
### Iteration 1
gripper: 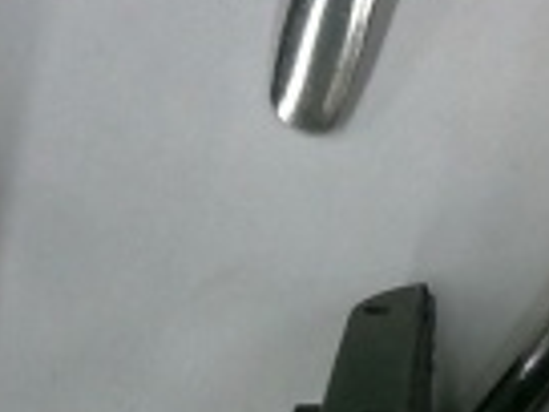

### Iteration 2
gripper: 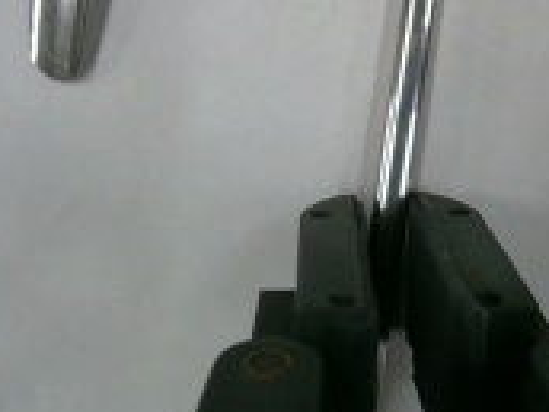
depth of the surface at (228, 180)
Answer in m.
0.110

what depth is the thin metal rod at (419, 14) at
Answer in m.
0.102

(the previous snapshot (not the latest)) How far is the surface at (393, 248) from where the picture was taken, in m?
0.107

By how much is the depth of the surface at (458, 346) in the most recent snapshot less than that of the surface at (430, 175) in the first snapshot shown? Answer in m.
0.035

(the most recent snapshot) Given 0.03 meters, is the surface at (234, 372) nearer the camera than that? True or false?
False

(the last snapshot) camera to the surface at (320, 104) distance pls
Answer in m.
0.106

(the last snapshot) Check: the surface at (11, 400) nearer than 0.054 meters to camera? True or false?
False

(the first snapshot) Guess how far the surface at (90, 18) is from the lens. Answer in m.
0.116

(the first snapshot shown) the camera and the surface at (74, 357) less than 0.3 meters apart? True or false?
True

